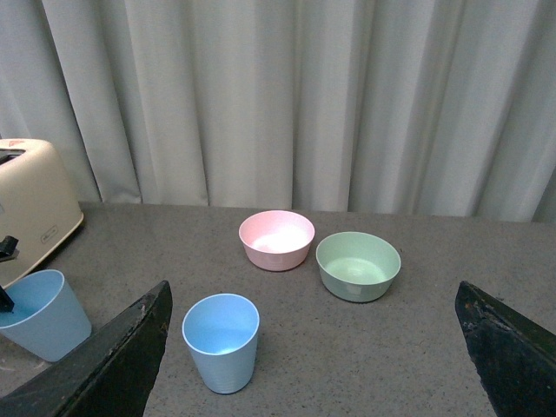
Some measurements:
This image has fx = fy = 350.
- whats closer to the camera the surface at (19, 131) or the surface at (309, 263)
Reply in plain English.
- Looks like the surface at (309, 263).
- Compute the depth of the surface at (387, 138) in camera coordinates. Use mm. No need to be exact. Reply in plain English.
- Around 641 millimetres.
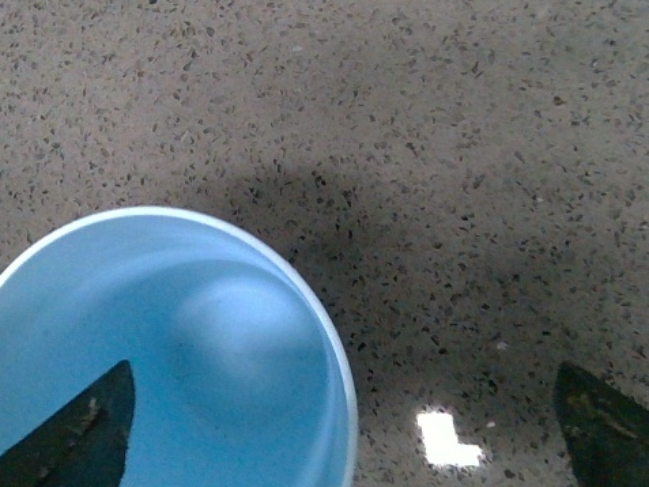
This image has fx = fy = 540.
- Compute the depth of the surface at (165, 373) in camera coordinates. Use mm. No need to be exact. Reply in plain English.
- Around 170 millimetres.
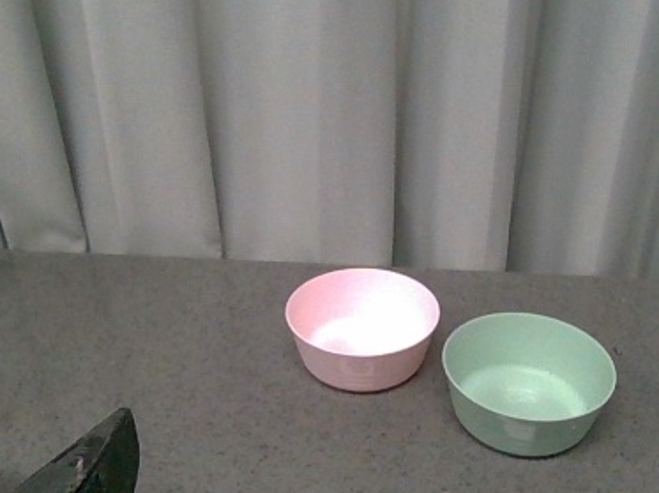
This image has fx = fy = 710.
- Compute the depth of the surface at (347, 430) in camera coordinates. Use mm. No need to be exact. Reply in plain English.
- Around 493 millimetres.
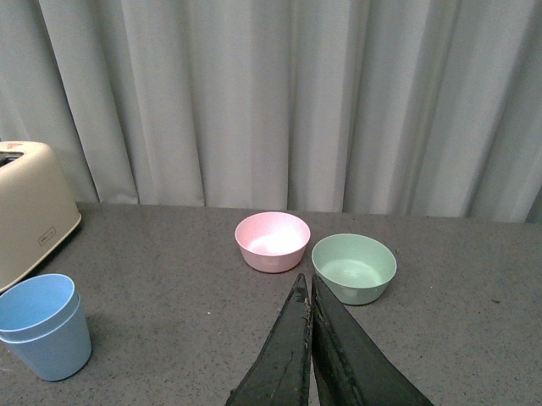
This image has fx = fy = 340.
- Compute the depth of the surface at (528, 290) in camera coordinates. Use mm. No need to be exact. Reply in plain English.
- Around 489 millimetres.
